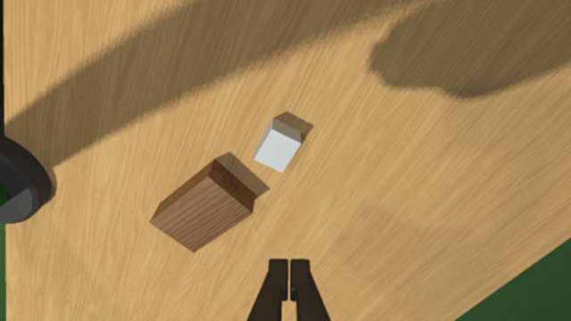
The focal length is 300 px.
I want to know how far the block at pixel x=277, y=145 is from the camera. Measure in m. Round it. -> 0.23
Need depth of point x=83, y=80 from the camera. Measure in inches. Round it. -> 9
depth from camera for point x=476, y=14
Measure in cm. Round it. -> 20
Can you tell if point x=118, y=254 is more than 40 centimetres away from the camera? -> No.
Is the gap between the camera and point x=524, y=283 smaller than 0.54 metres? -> No.
